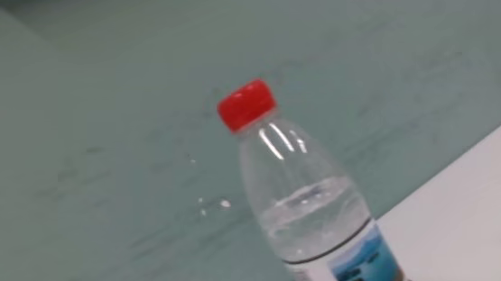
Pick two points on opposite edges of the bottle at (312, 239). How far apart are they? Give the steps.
Real span ≈ 6.1 cm
Opposite edges: (280, 259), (368, 208)
Apparent span = √((368 - 280)² + (259 - 208)²) = 102 px
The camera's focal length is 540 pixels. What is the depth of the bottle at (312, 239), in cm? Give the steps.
Distance from the camera = focal length × real span / apparent span = 540 × 6.1 / 102 = 32.3 cm
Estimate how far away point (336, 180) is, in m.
0.311
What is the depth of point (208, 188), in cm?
58.9
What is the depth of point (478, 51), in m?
0.750
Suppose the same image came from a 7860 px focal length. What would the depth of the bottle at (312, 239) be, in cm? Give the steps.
Distance from the camera = focal length × real span / apparent span = 7860 × 6.1 / 102 = 470.1 cm
